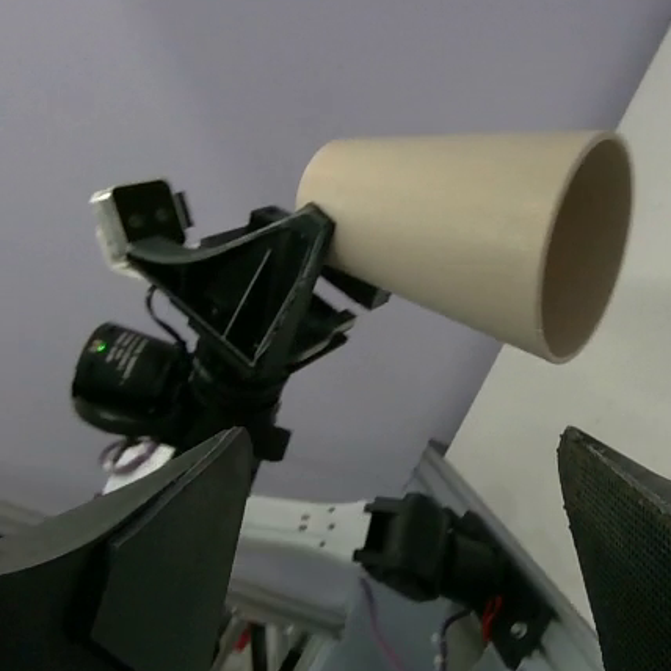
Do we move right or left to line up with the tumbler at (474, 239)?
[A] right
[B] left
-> A
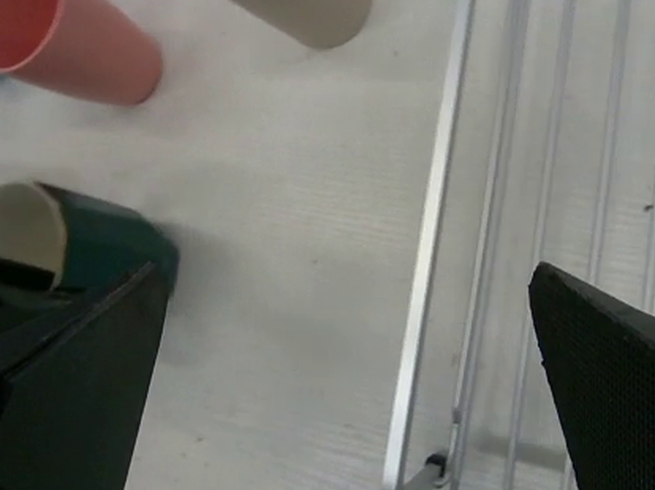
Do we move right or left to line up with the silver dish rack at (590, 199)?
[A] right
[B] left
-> A
